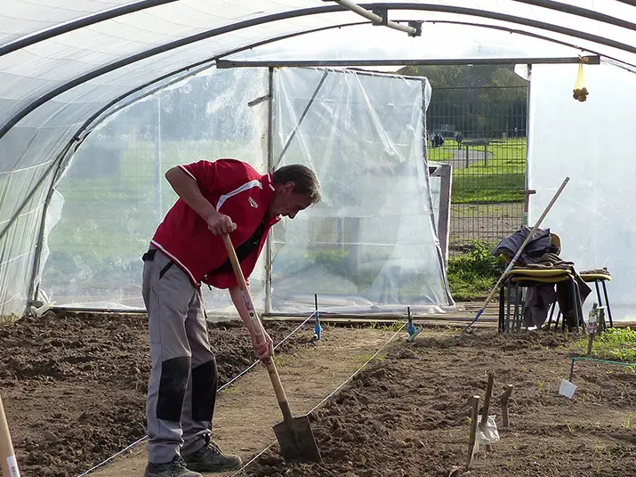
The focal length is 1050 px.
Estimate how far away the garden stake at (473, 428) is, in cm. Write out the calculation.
Opposite edges: (476, 395), (469, 469)
True span ≈ 28.7 cm
Span in pixels = √((476 - 469)² + (469 - 395)²) = 74 px
Depth = focal length · true span / span in pixels = 1050 · 28.7 / 74 = 407.2 cm
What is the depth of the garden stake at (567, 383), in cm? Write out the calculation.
Opposite edges: (575, 356), (560, 396)
True span ≈ 23.4 cm
Span in pixels = √((575 - 560)² + (396 - 356)²) = 43 px
Depth = focal length · true span / span in pixels = 1050 · 23.4 / 43 = 571.4 cm
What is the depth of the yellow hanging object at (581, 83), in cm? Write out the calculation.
Opposite edges: (583, 62), (575, 100)
True span ≈ 34.8 cm
Span in pixels = √((583 - 575)² + (100 - 62)²) = 39 px
Depth = focal length · true span / span in pixels = 1050 · 34.8 / 39 = 936.9 cm
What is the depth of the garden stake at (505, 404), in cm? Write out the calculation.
Opposite edges: (509, 384), (504, 428)
True span ≈ 22.4 cm
Span in pixels = √((509 - 504)² + (428 - 384)²) = 44 px
Depth = focal length · true span / span in pixels = 1050 · 22.4 / 44 = 534.5 cm
